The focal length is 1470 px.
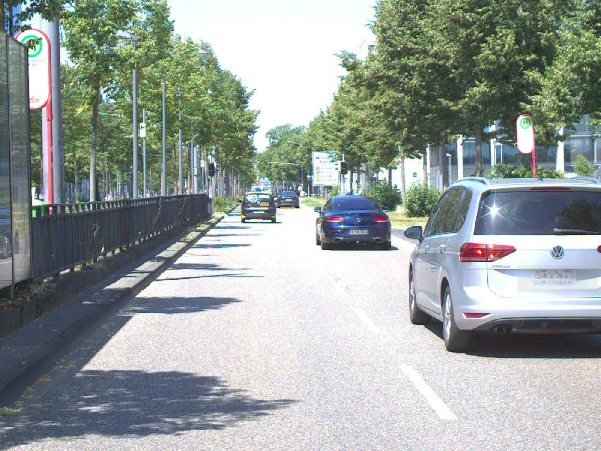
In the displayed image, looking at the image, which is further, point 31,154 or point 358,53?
point 358,53

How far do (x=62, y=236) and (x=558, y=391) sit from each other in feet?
26.6

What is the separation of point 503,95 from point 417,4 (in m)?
10.9

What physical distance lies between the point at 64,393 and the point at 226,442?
259cm

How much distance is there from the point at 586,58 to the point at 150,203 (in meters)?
12.7

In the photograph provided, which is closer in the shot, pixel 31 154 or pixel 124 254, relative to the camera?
pixel 31 154

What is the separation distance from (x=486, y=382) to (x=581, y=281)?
1276 millimetres

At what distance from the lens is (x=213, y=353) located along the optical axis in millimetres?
14189

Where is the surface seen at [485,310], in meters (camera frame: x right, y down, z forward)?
(1.60, 0.73, 12.74)

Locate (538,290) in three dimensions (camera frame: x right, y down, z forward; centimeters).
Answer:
(203, 55, 1264)

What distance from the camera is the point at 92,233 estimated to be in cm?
2082

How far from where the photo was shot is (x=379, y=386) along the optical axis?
11807 mm

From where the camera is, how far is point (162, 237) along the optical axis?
113 feet

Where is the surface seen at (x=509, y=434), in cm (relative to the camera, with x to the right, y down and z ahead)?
(134, 133, 946)

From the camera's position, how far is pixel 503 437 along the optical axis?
30.8ft

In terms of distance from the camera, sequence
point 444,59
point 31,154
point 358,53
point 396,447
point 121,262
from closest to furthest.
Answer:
point 396,447, point 31,154, point 121,262, point 444,59, point 358,53

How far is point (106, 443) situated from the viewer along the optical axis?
29.5ft

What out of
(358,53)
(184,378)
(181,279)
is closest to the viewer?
(184,378)

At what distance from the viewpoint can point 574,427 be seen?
987cm

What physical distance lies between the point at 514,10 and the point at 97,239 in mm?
28263

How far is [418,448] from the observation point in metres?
9.01

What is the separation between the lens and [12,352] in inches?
505

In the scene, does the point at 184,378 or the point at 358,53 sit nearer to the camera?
the point at 184,378
